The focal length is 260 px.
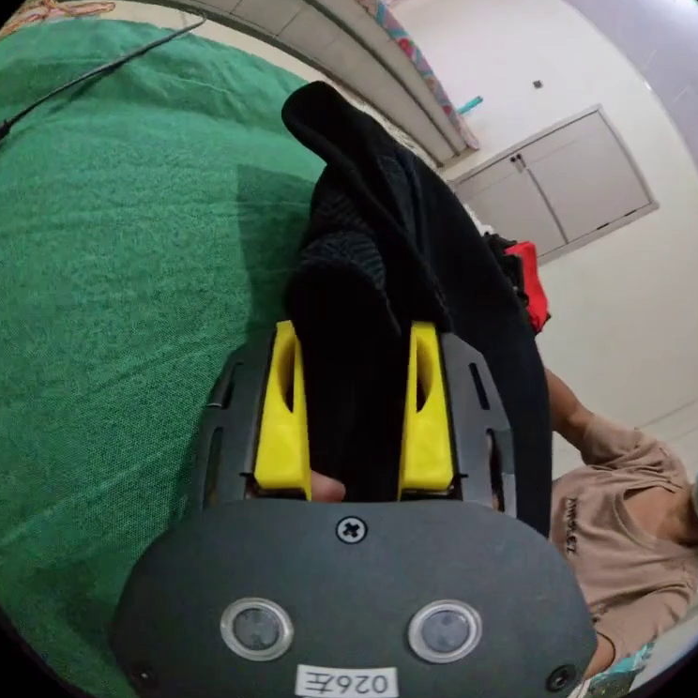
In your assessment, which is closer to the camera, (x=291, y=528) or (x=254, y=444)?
(x=291, y=528)

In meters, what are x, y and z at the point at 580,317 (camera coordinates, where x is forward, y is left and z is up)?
(2.081, -2.397, 0.282)

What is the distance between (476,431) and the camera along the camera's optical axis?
74 mm

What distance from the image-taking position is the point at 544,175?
1884mm

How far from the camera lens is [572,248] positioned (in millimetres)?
1997

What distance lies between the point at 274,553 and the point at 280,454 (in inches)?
1.18

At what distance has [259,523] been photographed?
5.0 cm

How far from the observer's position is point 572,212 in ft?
6.105

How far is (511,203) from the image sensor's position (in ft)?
7.237

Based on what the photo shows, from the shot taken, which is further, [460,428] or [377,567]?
[460,428]

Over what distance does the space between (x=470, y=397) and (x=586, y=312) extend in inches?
122.49

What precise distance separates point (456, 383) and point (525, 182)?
317.0 cm

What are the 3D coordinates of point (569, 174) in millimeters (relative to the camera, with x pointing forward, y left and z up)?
(1715, -2251, 1736)

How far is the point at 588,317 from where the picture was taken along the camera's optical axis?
2.024m

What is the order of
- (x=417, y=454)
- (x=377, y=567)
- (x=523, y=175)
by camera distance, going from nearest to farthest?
(x=377, y=567)
(x=417, y=454)
(x=523, y=175)

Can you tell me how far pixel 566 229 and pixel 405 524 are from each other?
3.189 m

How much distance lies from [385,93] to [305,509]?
1937 millimetres

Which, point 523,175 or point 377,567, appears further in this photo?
point 523,175

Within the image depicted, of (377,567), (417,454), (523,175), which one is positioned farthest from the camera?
(523,175)

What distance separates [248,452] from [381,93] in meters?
1.902

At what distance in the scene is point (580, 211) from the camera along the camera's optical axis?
1.806m

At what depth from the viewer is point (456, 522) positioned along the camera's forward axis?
0.161 feet

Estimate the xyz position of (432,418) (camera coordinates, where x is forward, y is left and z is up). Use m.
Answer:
(0.079, -0.026, -0.022)
